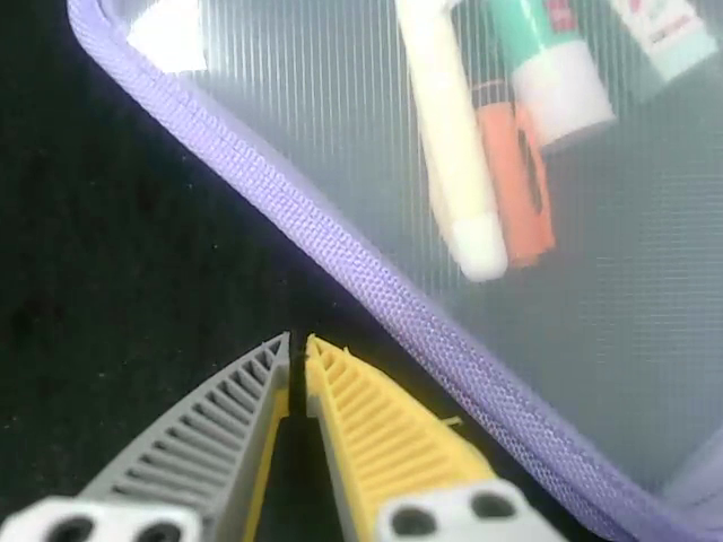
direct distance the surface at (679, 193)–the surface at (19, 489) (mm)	203
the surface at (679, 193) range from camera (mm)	146
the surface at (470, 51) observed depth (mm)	151
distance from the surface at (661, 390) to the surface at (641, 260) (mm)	36
